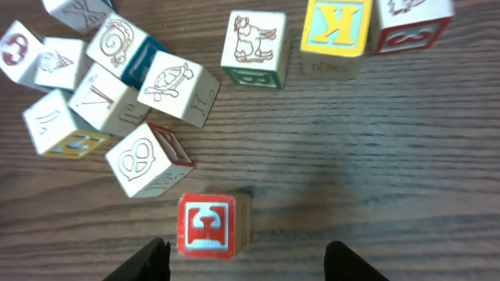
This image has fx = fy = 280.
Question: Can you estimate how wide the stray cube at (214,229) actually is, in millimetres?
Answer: Somewhere near 38 millimetres.

